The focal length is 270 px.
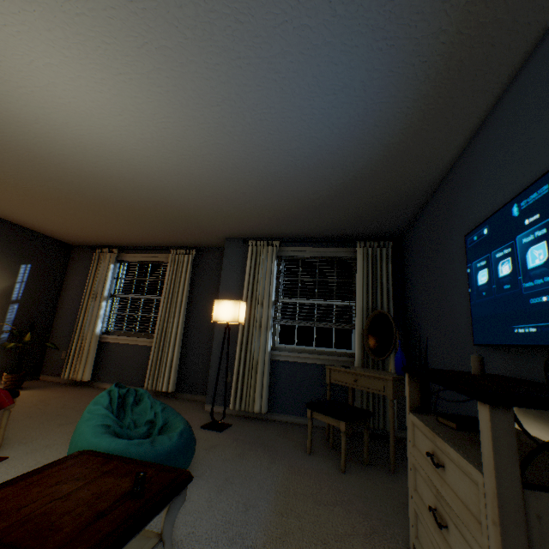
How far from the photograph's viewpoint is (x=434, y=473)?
3.69 feet

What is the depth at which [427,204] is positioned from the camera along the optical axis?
9.10 ft

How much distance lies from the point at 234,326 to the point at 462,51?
3.52 meters

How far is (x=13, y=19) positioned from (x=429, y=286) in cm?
340

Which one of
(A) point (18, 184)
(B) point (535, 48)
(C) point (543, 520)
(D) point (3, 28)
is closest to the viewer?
(C) point (543, 520)

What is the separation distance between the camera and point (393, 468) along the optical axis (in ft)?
7.59

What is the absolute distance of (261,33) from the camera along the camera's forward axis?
137 cm

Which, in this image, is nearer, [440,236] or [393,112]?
[393,112]

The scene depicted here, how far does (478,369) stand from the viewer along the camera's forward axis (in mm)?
1358

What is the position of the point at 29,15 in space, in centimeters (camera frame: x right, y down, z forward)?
(-122, -129, 137)

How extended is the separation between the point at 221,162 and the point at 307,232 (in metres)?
1.73

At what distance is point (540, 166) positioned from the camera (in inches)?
50.1

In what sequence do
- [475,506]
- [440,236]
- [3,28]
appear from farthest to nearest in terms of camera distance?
[440,236]
[3,28]
[475,506]

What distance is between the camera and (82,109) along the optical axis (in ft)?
6.39

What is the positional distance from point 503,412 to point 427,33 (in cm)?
163

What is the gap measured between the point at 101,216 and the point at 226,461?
3503mm

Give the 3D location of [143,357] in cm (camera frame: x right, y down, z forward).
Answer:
(-219, 138, 459)

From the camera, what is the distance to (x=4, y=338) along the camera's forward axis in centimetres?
431

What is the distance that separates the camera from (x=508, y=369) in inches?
57.4

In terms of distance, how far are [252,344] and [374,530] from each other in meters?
2.30

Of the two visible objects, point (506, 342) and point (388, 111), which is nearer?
point (506, 342)

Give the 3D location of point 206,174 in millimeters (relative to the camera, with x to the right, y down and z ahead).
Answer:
(-654, -959, 2633)

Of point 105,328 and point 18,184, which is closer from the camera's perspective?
point 18,184
